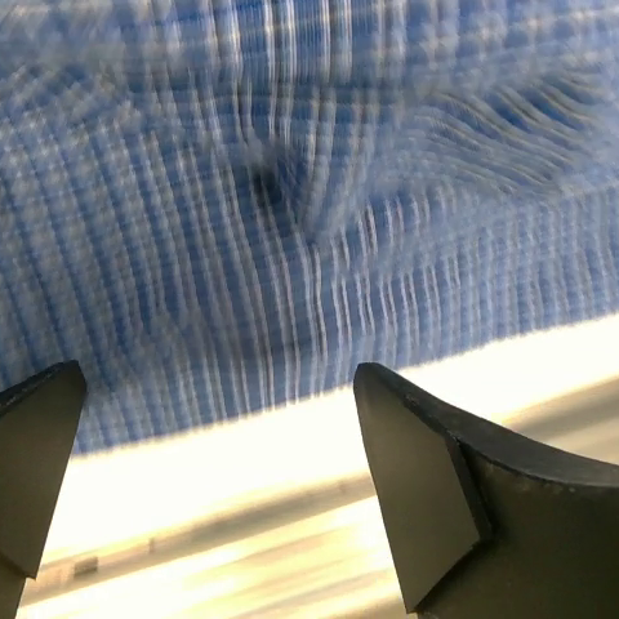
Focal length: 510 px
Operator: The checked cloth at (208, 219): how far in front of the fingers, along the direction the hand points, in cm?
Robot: 3.6 cm
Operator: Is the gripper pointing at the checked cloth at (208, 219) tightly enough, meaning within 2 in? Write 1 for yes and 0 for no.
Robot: 1
